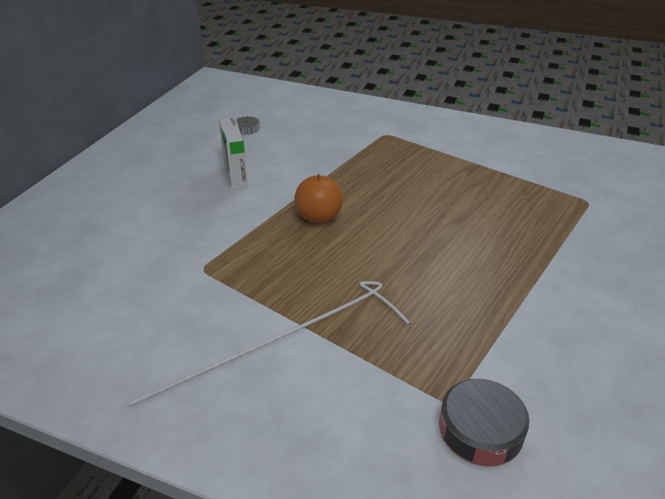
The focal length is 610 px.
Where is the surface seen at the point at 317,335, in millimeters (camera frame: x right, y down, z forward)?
(-18, 102, 726)

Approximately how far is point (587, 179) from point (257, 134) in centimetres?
57.3

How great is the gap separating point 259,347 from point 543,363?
1.065 feet

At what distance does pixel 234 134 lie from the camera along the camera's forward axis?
3.066 feet

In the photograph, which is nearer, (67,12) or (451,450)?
(451,450)

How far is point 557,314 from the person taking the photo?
2.471 ft

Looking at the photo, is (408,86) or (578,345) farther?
(408,86)

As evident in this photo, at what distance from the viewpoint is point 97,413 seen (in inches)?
25.17

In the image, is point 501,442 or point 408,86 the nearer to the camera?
point 501,442

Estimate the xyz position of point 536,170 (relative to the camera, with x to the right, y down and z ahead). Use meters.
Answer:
(0.340, -0.131, 1.014)

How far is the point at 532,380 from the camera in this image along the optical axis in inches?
26.52

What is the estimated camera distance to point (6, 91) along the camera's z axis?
35.16 inches

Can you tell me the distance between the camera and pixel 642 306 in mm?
765

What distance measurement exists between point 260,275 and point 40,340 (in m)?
0.28

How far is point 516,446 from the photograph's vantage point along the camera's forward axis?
57.8 centimetres

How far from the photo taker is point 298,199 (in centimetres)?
86.8

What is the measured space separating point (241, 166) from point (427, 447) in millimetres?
526
